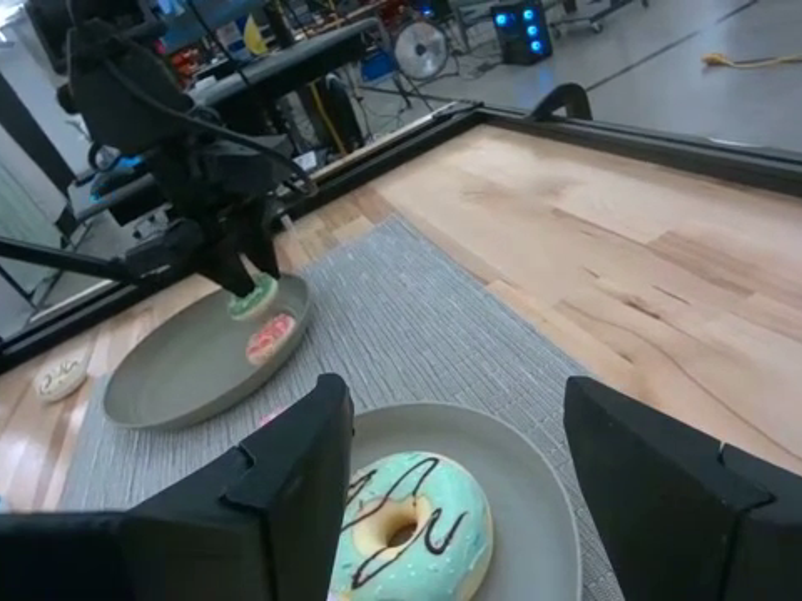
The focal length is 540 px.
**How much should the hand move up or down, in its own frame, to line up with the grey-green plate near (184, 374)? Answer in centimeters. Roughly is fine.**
17 centimeters down.

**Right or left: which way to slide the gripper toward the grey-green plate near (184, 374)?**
Left.

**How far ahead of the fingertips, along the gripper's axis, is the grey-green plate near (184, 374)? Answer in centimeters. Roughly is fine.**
33 centimeters.

